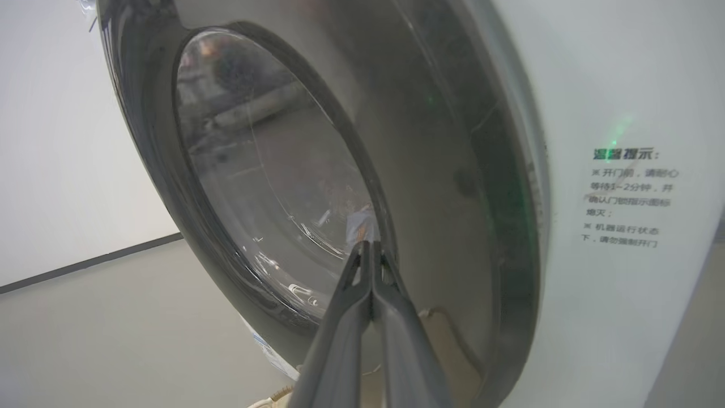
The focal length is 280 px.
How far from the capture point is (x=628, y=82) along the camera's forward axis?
8.7 cm

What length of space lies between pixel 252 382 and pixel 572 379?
64.6 cm

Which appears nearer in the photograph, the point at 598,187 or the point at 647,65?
the point at 647,65

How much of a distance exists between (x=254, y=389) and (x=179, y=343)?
329 mm

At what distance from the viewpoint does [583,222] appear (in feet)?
0.370

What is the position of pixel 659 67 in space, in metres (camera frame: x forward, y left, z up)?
(0.081, -0.093, 0.043)

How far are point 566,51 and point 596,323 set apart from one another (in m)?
0.122

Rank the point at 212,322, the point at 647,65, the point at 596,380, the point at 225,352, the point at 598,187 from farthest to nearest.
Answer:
the point at 212,322 → the point at 225,352 → the point at 596,380 → the point at 598,187 → the point at 647,65

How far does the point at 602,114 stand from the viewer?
9.5 cm

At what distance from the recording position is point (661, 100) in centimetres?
8.4

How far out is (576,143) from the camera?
10.3cm

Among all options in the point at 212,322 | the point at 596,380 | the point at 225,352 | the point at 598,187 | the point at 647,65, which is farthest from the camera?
the point at 212,322

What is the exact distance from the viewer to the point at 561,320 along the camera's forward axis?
137 millimetres

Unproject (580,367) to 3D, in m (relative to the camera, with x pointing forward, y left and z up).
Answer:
(0.142, -0.115, -0.087)

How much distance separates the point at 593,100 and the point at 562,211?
1.78 inches

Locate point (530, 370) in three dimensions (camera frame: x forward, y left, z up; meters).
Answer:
(0.162, -0.100, -0.100)

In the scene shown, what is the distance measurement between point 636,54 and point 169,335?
106.5 cm

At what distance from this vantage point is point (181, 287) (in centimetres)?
103.4

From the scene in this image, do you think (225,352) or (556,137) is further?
(225,352)

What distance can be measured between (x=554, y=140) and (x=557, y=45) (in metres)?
0.034

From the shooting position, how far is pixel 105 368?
0.699 metres

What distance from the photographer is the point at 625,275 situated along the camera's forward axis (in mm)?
112
